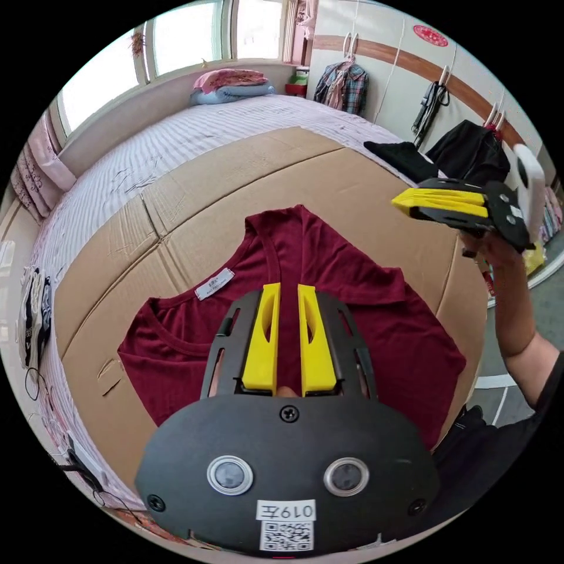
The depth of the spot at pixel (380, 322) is 30.0 cm.
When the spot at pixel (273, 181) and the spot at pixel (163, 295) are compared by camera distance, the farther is the spot at pixel (273, 181).
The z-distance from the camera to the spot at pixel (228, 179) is 44.4 cm.
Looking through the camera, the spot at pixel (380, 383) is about 25.8 cm away.
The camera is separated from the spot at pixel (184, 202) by 40.4 cm.
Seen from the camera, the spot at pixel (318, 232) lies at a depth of 35.5 cm.
